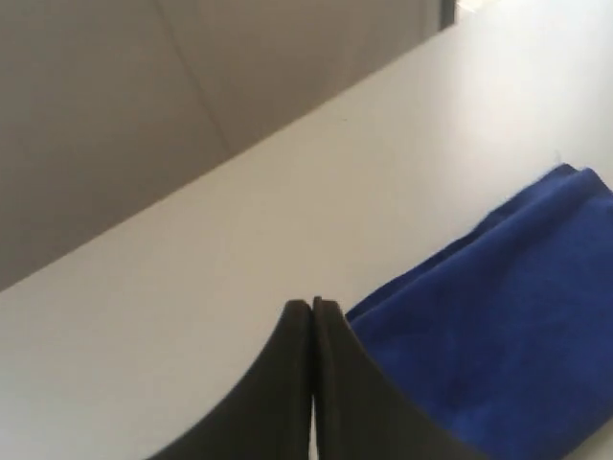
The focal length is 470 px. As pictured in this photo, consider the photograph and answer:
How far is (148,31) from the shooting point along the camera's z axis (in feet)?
1.736

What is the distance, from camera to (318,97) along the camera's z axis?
0.721m

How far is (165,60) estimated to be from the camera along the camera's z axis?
556 millimetres

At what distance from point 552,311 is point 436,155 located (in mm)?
217

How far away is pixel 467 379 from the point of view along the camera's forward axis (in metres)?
0.374

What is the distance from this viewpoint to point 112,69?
53.0cm

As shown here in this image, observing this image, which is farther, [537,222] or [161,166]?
[161,166]

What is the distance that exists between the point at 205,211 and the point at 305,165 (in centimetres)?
13.2

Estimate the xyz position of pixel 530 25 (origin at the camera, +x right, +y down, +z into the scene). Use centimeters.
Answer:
(31.8, -25.9, 67.2)

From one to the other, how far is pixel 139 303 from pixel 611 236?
458 mm

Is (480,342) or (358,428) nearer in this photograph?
(358,428)

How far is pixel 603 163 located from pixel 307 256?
31.8 cm

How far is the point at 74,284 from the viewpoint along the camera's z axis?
0.533m

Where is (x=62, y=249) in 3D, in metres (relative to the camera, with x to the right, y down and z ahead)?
(-0.303, 0.051, 0.595)

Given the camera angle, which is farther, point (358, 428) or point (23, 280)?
point (23, 280)

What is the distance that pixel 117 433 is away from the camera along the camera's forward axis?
0.418 m

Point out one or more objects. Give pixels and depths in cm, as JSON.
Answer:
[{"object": "towel", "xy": [498, 316], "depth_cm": 39.8}]

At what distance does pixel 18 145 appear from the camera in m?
0.523
